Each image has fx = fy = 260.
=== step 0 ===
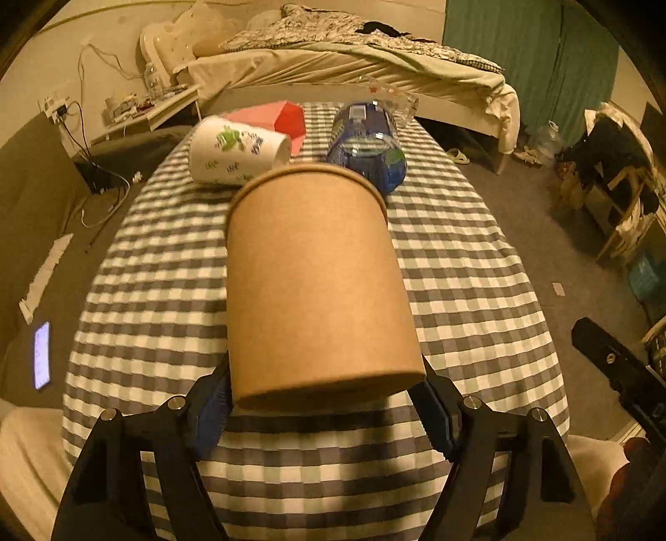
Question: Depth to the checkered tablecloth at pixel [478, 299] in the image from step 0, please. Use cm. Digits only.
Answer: 16.4

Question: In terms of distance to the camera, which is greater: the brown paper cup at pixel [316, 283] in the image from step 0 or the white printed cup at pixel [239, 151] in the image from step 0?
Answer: white printed cup

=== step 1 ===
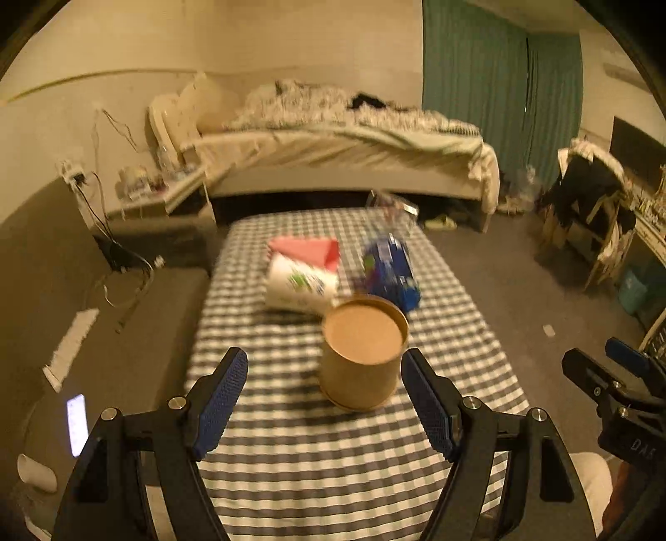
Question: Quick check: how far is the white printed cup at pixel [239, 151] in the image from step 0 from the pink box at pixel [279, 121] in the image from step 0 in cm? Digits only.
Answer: 6.9

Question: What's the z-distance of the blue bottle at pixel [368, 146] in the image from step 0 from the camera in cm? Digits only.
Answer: 17.7

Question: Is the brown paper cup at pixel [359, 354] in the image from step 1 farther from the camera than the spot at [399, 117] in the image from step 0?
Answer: no

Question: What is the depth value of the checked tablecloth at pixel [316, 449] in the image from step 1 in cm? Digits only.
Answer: 20.7

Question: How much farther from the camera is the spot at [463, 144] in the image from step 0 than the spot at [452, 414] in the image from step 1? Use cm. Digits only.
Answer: 125.6

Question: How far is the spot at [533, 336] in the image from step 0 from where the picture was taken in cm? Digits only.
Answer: 14.5

